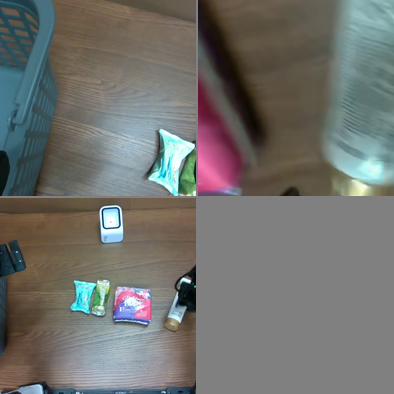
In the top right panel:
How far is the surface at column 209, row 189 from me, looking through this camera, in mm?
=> Estimated at 180 mm.
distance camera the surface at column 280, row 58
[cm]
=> The depth is 18.2 cm.
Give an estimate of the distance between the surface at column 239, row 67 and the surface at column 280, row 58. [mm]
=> Straight line: 30 mm.
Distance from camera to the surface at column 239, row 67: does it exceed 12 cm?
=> Yep
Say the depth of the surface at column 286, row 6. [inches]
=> Estimated at 6.4 in.
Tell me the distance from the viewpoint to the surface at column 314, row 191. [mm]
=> About 239 mm.
